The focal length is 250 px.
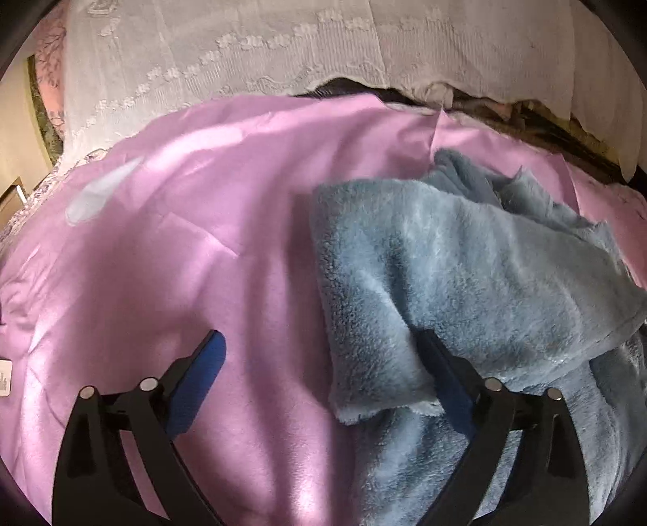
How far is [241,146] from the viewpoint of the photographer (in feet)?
0.894

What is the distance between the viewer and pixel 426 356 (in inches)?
3.66

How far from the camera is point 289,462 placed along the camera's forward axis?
8.2 centimetres

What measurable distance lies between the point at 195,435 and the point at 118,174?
340 millimetres

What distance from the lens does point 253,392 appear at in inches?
4.13

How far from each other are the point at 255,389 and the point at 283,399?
0.048 feet

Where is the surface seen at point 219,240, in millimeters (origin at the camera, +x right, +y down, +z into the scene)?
(-72, -18, 167)

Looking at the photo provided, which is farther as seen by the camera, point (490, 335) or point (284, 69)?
point (284, 69)

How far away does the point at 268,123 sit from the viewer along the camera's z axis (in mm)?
298

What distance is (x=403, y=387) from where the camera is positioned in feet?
0.273

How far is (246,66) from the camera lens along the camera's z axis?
0.411m

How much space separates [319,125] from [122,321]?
0.329m

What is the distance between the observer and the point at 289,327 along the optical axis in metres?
0.128

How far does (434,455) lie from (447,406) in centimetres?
2.6

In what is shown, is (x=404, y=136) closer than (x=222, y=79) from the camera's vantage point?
Yes

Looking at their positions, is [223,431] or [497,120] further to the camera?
[497,120]

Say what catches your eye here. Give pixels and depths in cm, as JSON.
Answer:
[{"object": "blue fleece garment", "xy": [464, 275], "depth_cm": 11.5}, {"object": "pink sheet", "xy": [170, 226], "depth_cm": 17.3}]

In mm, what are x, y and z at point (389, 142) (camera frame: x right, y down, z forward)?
(87, -157, 281)
